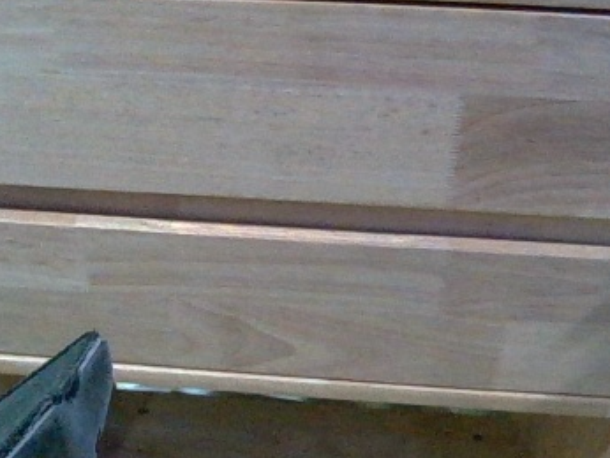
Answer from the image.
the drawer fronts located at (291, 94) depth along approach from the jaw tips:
32.4 cm.
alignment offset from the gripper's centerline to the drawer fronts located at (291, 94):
Left: 2.9 cm and down: 7.7 cm.
